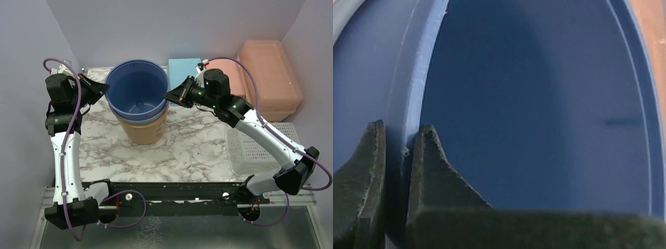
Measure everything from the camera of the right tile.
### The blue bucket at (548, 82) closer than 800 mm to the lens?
yes

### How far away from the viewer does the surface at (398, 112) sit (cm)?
13.1 cm

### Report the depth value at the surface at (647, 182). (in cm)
30.5 cm

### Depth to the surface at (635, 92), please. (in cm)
30.6 cm

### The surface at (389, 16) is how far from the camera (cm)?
16.6 cm

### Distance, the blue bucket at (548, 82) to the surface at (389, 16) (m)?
0.164 m

